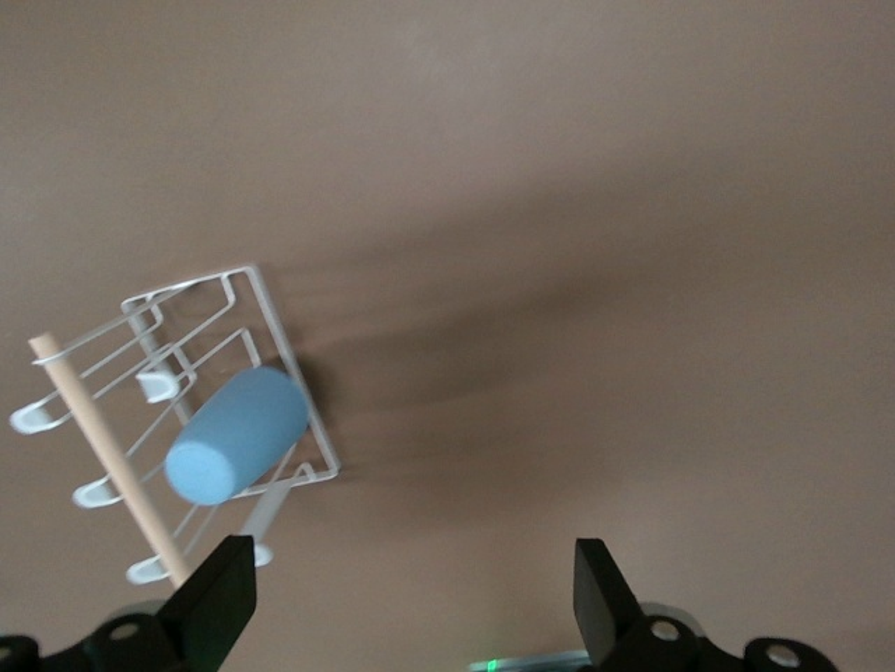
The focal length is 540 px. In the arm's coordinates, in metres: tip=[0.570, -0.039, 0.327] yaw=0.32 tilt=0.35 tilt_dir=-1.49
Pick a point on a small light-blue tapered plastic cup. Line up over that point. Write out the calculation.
Small light-blue tapered plastic cup: pixel (237, 436)
Where the gripper would land: (470, 256)
Offset right in the image ~ -0.169 m
Offset up in the image ~ -0.102 m
Image right, in the arm's axes = (cos(yaw), sin(yaw)) = (cos(0.32), sin(0.32)) = (0.949, 0.315)
Image up, in the arm's axes = (-sin(yaw), cos(yaw)) = (-0.315, 0.949)
Move = offset right * image right + offset up * image up = -0.169 * (0.949, 0.315) + (-0.102) * (-0.315, 0.949) = (-0.128, -0.150) m
Target = tip + move = (0.570, -0.039) + (-0.128, -0.150) = (0.442, -0.189) m
Distance to move = sqrt((-0.128)**2 + (-0.150)**2) = 0.197 m
Already lined up (within 0.02 m)? 0.197 >= 0.02, so no
